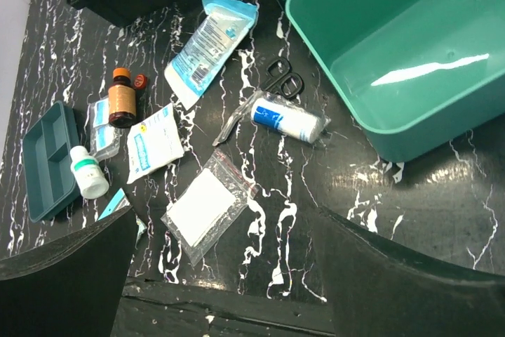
> If a curtain were drawn across the photo starting from the right edge, would the brown bottle at (122, 93) be hidden before the centre is?
No.
> If y grows downward from the top of the photo, does the white bottle at (93, 184) have a smaller y than the brown bottle at (122, 93)?
No.
> Suppose two grippers wait at opposite side edges of the image. Which one, right or left, has the shorter reach to the brown bottle at (122, 93)?
Left.
> Pulling the white bottle at (93, 184) to centre it in the picture: is the trailing edge its left or right side?
Left.
